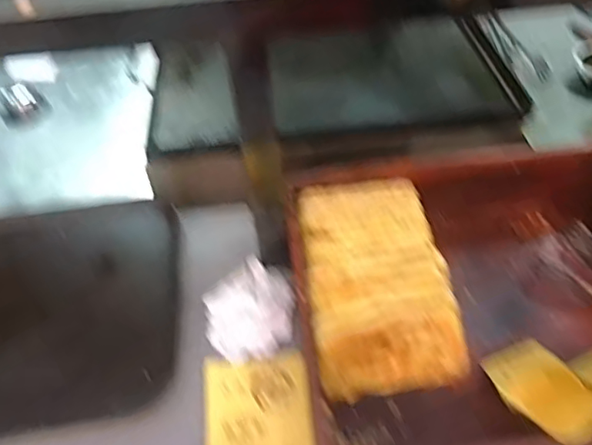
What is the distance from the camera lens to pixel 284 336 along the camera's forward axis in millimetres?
742

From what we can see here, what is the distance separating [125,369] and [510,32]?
0.896m

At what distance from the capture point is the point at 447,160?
81.6cm

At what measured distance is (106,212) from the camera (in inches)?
35.81

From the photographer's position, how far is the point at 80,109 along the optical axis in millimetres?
1161

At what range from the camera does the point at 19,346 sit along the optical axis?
751 mm

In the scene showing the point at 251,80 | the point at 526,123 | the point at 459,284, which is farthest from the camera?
the point at 526,123

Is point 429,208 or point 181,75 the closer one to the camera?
point 429,208

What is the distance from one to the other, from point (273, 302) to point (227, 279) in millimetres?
76

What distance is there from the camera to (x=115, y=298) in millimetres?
788

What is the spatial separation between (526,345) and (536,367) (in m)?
0.032

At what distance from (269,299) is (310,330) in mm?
96

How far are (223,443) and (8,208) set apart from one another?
1.841ft

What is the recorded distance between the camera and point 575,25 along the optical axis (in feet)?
3.663

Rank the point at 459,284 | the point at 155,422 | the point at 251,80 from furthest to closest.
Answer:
1. the point at 459,284
2. the point at 155,422
3. the point at 251,80

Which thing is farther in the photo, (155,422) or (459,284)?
(459,284)

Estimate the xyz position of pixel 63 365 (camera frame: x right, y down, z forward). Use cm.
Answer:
(-29.5, 17.8, 73.8)

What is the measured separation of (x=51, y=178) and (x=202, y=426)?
569mm

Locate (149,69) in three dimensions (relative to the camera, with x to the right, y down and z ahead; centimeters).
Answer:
(-25.6, -27.0, 96.8)

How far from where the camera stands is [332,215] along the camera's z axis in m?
0.762

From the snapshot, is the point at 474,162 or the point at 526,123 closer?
the point at 474,162

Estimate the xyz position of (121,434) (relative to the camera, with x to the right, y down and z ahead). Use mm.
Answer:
(-202, 241, 683)

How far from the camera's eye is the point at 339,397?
679 mm
